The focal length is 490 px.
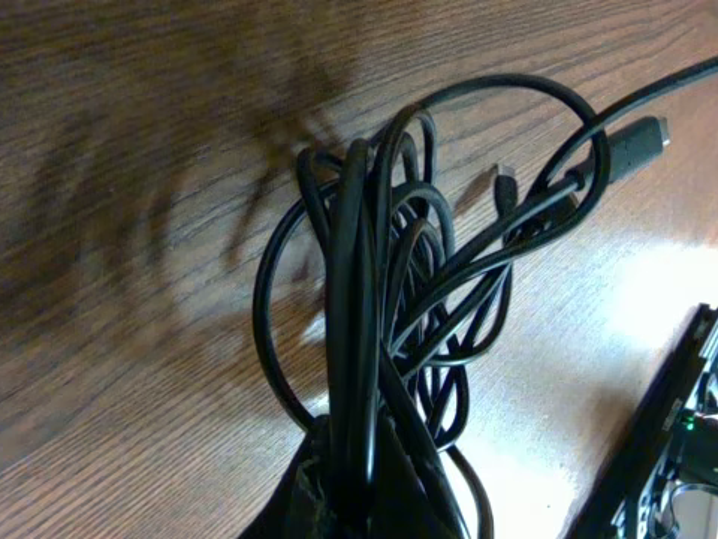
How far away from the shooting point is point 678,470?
42.3cm

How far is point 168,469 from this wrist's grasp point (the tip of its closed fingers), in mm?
59

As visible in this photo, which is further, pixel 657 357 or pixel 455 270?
pixel 657 357

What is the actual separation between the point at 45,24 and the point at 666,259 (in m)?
0.458

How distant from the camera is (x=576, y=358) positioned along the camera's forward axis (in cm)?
30.7

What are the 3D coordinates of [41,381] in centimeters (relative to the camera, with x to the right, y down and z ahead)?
(-6.6, 2.3, 10.0)

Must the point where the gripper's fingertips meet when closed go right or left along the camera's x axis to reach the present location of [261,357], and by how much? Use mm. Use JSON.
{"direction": "left", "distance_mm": 26}

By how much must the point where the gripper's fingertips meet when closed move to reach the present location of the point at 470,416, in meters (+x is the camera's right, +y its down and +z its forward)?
(0.052, 0.035, 0.132)

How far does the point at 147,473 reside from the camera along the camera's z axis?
120mm

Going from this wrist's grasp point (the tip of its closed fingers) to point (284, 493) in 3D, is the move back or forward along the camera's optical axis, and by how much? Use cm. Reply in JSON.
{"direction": "back", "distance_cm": 2.9}

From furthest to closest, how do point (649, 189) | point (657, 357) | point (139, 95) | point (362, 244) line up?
point (657, 357)
point (649, 189)
point (139, 95)
point (362, 244)

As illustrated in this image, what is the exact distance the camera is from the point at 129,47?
0.100 metres

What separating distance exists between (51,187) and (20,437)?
52mm

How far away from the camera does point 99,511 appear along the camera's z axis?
0.113 metres

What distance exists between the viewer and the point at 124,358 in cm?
11.1

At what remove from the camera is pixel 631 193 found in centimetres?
32.4

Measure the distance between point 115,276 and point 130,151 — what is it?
27mm

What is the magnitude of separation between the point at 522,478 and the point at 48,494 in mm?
253

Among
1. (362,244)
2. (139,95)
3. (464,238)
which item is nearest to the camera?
(362,244)

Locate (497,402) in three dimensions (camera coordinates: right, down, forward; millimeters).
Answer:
(69, 66, 242)

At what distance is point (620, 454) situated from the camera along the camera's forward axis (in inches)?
16.50

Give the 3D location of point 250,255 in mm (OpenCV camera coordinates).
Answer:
(-29, -4, 129)

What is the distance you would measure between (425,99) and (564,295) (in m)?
0.164

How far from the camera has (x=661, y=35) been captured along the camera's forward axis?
309mm

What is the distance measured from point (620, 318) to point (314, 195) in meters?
0.310

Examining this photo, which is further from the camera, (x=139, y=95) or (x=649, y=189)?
(x=649, y=189)
